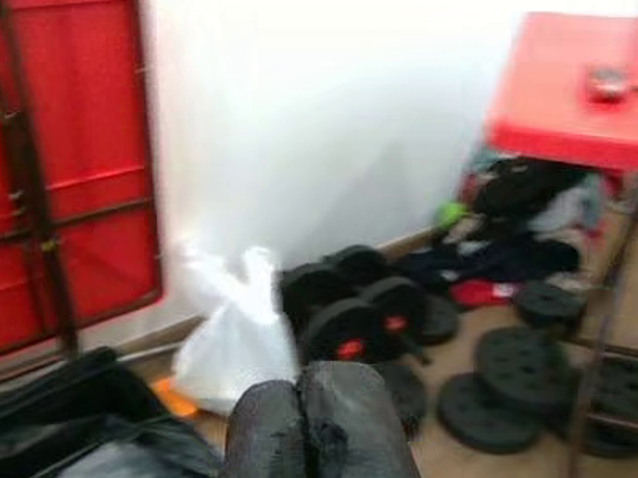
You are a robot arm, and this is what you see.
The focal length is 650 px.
How much more distant from the viewpoint is pixel column 262, row 358 than pixel column 518, row 121?
Answer:
Approximately 49.3 cm.
Give me the range from the camera to pixel column 448, row 443.
Answer:
Approximately 125.0 cm.
What is the direct line distance between pixel column 148, row 18 and pixel column 448, row 443?
Answer:
Approximately 96.1 cm.
Tell me if pixel column 572, row 154 is farther away than pixel column 148, row 18. Return a boolean.
Answer:
False
